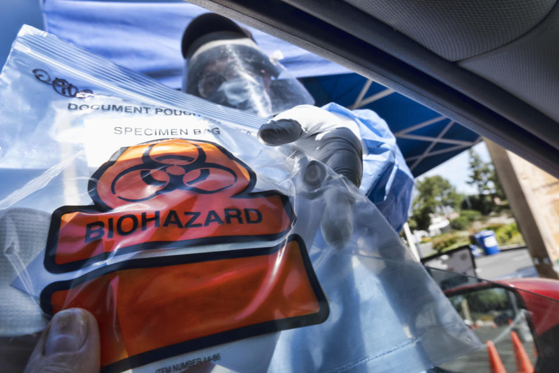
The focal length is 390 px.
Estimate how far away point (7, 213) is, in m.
0.341
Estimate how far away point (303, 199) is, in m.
0.414
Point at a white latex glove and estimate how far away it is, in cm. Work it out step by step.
Location: (329, 151)
Edges: (301, 105), (352, 231)
Span in pixels = √((352 − 301)² + (231 − 105)²) = 136 px
True span ≈ 16.4 cm
Distance = focal length × true span / span in pixels = 390 × 16.4 / 136 = 47.0 cm
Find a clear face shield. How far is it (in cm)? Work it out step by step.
Location: (243, 78)
Edges: (186, 62), (314, 101)
Span in pixels = √((314 − 186)² + (101 − 62)²) = 134 px
True span ≈ 26.5 cm
Distance = focal length × true span / span in pixels = 390 × 26.5 / 134 = 77.1 cm
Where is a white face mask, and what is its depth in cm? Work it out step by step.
Location: (244, 95)
Edges: (212, 92), (271, 101)
Span in pixels = √((271 − 212)² + (101 − 92)²) = 60 px
True span ≈ 10.8 cm
Distance = focal length × true span / span in pixels = 390 × 10.8 / 60 = 70.2 cm
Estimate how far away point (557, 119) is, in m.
0.415
